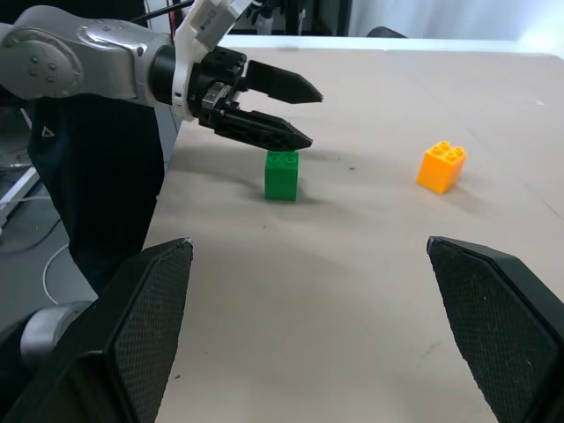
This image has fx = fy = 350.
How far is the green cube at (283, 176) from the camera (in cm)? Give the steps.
True span ≈ 3.0 cm
Edge pixels: (264, 176), (297, 176)
Span in the image = 297 - 264 = 33 px
Depth = focal length × true span / span in the image = 350 × 3.0 / 33 = 31.8 cm
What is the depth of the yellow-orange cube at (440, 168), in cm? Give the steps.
True span ≈ 4.9 cm
Edge pixels: (432, 190), (450, 145)
Span in the image = √((450 - 432)² + (190 - 145)²) = 48 px
Depth = focal length × true span / span in the image = 350 × 4.9 / 48 = 35.7 cm
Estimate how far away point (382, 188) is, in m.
0.35
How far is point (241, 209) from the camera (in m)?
0.32
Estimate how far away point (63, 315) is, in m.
0.39
